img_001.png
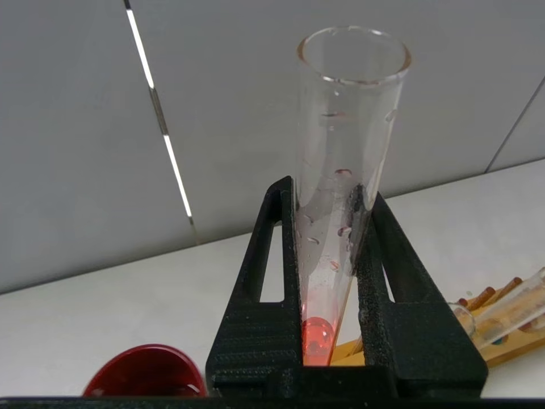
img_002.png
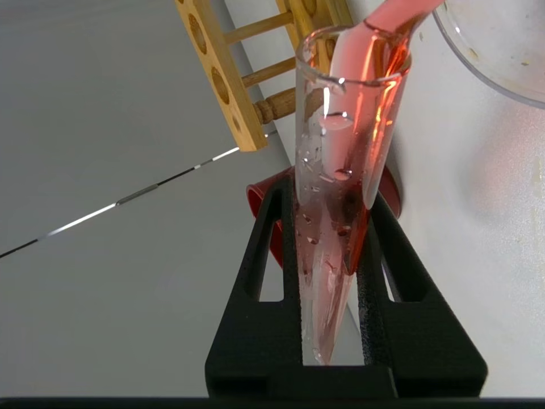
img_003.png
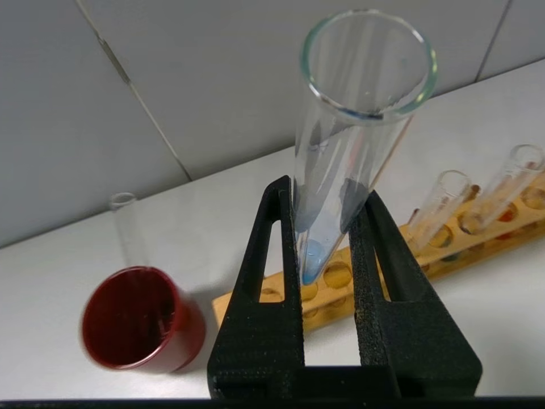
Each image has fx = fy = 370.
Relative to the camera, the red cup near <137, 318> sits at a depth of 35.7 centimetres.
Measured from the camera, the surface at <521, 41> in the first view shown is 34.1 centimetres away.
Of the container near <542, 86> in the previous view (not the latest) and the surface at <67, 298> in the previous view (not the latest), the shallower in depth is the container near <542, 86> in the previous view (not the latest).
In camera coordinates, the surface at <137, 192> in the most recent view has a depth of 46.0 centimetres.
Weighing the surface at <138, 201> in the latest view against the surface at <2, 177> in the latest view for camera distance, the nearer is the surface at <2, 177> in the latest view.
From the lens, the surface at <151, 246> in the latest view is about 43.0 centimetres away.
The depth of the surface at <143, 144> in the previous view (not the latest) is 40.6 centimetres.
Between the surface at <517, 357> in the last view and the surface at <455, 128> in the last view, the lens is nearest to the surface at <517, 357> in the last view.
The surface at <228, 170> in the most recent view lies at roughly 46.3 centimetres from the camera.
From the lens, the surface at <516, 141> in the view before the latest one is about 15.4 centimetres away.
